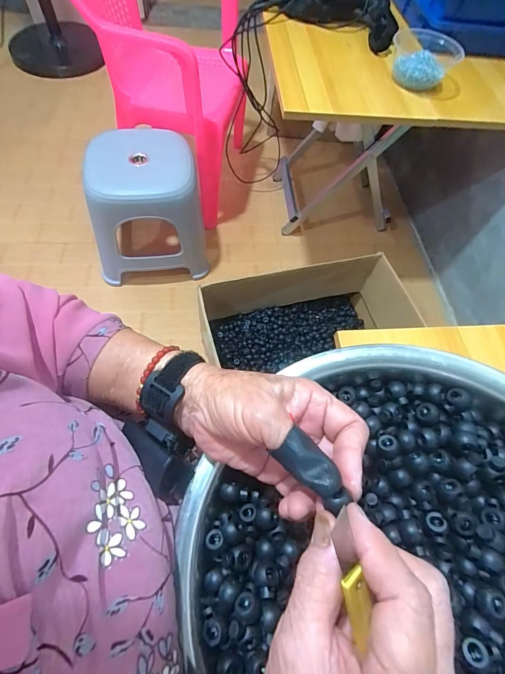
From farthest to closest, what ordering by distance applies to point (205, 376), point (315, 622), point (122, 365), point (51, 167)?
point (51, 167) > point (122, 365) > point (205, 376) > point (315, 622)

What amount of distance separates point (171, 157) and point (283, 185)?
1.872ft

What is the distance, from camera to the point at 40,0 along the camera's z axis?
1435mm

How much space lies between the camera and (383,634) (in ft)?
0.51

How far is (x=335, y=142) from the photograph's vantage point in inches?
52.63

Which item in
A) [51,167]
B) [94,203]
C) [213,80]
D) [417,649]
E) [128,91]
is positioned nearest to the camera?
[417,649]

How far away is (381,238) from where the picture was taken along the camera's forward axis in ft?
3.87

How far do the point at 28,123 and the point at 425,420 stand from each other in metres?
1.82

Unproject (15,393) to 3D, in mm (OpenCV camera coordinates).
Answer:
(-162, 37, 230)

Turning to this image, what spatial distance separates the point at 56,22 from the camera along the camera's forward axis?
4.787 ft

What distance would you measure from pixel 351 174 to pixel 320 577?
0.97 metres

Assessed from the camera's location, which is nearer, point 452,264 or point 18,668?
point 18,668

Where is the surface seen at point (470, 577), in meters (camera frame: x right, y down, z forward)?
(0.153, 0.168, 0.258)

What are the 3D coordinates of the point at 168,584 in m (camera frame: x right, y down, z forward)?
(-0.055, 0.158, 0.229)

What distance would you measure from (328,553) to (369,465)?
124 millimetres

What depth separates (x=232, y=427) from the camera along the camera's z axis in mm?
228

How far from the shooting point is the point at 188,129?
0.89m

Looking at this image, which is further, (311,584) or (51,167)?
(51,167)

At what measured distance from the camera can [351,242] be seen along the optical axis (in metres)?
1.18

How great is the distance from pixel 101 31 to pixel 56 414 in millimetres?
882

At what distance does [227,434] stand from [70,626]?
0.422ft

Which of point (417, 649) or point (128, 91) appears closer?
point (417, 649)

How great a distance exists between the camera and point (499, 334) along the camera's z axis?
44.0 cm
